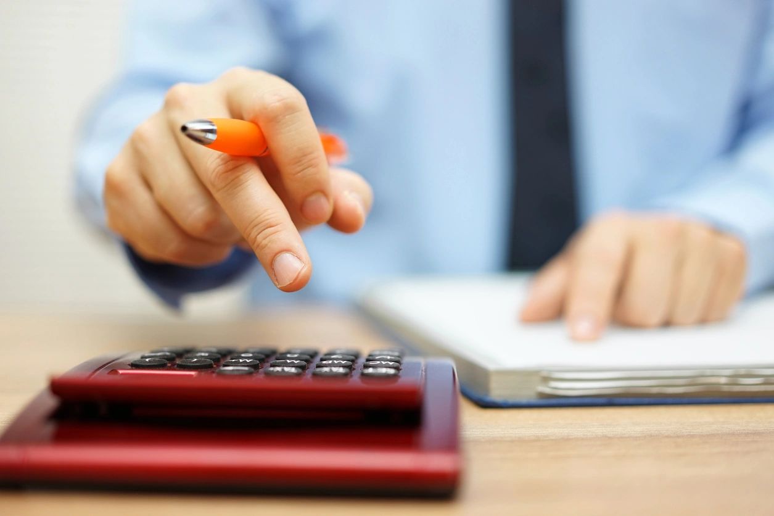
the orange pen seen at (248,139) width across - 11 mm
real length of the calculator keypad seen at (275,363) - 89 mm
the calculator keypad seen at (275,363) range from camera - 317 mm
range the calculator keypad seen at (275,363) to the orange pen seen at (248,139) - 78 mm
